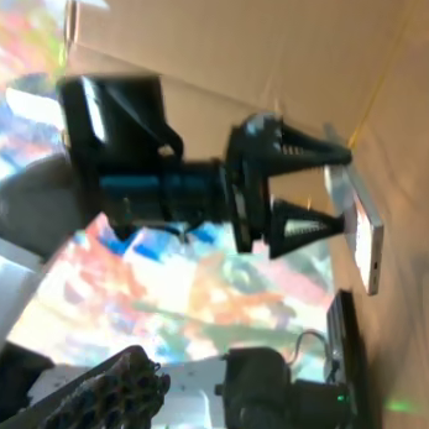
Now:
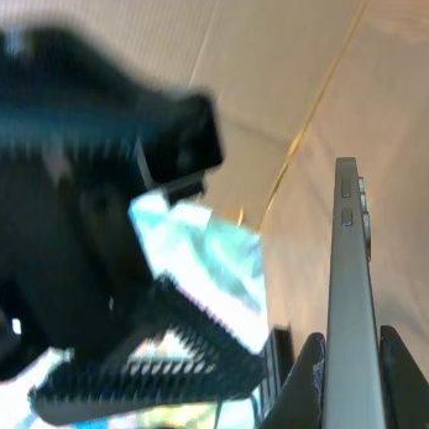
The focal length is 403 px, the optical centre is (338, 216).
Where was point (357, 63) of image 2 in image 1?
[402, 66]
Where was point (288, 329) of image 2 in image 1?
[350, 290]
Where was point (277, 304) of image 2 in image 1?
[341, 272]
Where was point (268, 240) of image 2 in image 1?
hidden
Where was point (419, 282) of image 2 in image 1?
out of view
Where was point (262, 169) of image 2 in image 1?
hidden
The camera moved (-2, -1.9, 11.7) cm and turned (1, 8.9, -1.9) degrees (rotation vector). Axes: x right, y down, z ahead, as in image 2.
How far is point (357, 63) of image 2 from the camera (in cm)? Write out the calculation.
In image 1: (402, 66)
Lens distortion: small
Corrected for the turn = (402, 66) rotated by (-1, -8.9, 1.9) degrees = (343, 77)
Disparity in x = 343 − 357 = -14 px
Pixels from centre = 343 − 338 = 5 px
Depth = (focal length × move right − pixels from centre × move ahead) / disparity = (403 × (-2) − 5 × 11.7) / (-14) = (-806 − 58.5) / (-14) = -864.5 / (-14) = 61.8 cm
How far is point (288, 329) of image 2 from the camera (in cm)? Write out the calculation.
In image 1: (350, 290)
Lens distortion: small
Corrected for the turn = (350, 290) rotated by (-1, -8.9, 1.9) degrees = (284, 297)
Disparity in y = 297 − 329 = -32 px
Pixels from centre = 297 − 216 = 81 px
Depth = (focal length × move down − pixels from centre × move ahead) / disparity = (403 × (-1.9) − 81 × 11.7) / (-32) = (-765.7 − 947.7) / (-32) = -1713.4 / (-32) = 53.5 cm
